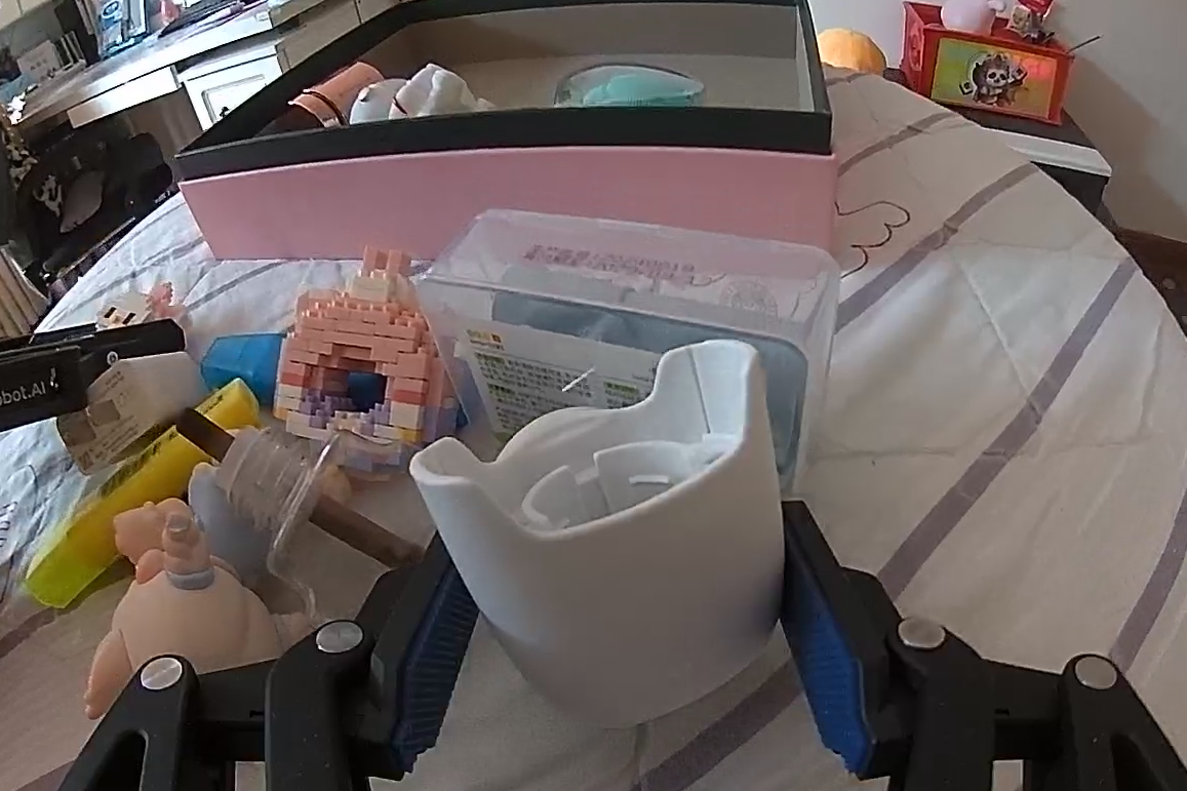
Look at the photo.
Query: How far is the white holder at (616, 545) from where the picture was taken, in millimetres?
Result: Close to 80 mm.
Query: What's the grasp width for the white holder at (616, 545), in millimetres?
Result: It's about 47 mm across.
